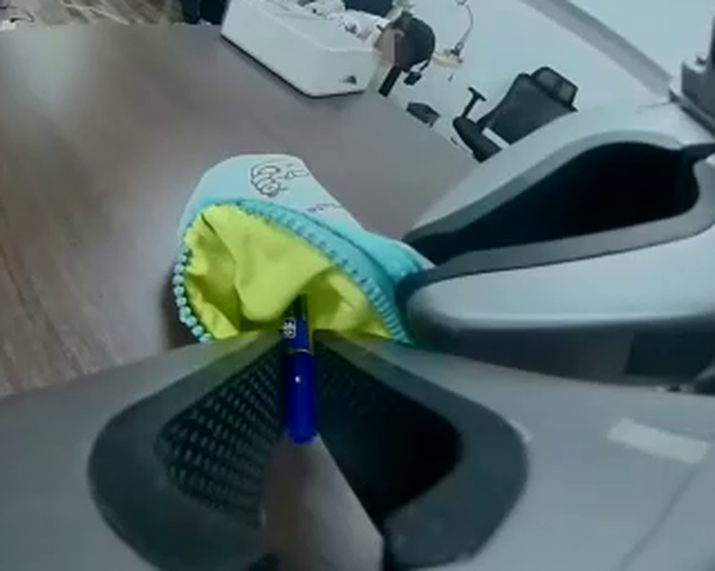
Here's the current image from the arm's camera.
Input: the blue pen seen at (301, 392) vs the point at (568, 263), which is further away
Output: The blue pen seen at (301, 392)
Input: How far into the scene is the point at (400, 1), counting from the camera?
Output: 2007 mm
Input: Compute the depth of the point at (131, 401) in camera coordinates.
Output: 64 mm
